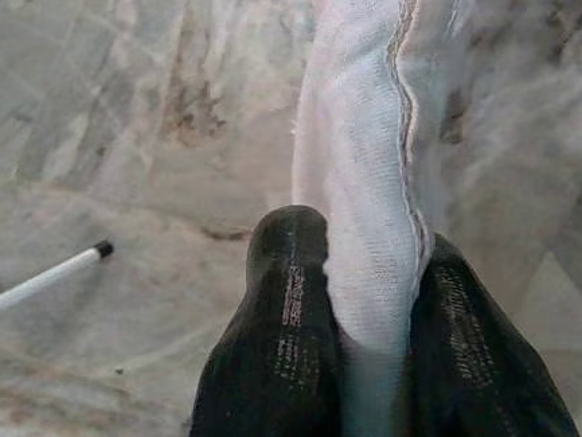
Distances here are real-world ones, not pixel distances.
Input: How far does point 164,284 sit from point 215,105? Reply in plain English.
Output: About 39 cm apart.
Input: Give the depth of point 84,152 relative to the camera. Reply in plain English.
Output: About 109 cm from the camera.
Input: Distance of point 164,284 from the lens? Reply in plain English.
Output: It's about 90 cm away.
